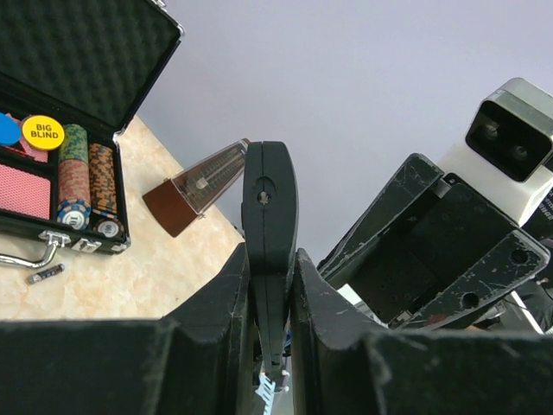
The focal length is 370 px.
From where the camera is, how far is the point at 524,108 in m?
0.19

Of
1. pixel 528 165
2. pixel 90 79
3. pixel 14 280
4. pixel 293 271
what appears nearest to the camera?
pixel 293 271

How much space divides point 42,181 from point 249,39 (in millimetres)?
471

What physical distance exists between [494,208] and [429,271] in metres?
0.05

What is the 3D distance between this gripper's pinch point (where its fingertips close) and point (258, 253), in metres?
0.05

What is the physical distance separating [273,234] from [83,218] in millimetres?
459

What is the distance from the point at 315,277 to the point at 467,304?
0.412 ft

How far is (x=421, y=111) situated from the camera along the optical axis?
2.441 ft

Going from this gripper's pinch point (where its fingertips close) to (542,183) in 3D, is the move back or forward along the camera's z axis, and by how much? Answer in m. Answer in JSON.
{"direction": "forward", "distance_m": 0.050}

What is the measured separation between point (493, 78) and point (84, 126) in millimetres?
726

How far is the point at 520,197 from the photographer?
20.5 cm

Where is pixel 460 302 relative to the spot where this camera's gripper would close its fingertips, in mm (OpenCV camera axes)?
(98, 30, 46)

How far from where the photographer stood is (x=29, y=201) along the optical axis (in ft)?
1.46

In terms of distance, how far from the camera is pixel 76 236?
0.46 m

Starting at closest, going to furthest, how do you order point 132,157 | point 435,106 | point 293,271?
point 293,271
point 132,157
point 435,106

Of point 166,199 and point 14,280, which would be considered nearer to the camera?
point 14,280

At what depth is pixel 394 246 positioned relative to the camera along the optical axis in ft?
0.78

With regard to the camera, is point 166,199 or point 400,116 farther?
point 400,116

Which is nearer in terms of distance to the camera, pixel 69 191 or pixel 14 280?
pixel 14 280

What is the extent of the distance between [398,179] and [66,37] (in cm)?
51.3

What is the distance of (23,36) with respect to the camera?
48.1cm

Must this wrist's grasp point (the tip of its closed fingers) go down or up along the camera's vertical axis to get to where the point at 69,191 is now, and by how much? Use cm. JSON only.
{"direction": "up", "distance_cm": 4.0}

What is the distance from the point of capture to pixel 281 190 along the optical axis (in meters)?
0.10

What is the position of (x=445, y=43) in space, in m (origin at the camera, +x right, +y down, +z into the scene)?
(0.313, -0.303, 0.690)

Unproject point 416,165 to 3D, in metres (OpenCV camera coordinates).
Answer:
(0.082, -0.024, 0.219)

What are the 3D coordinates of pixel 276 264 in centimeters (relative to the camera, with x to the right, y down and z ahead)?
(0.0, 1.6, 10.1)

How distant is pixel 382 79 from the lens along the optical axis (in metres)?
0.73
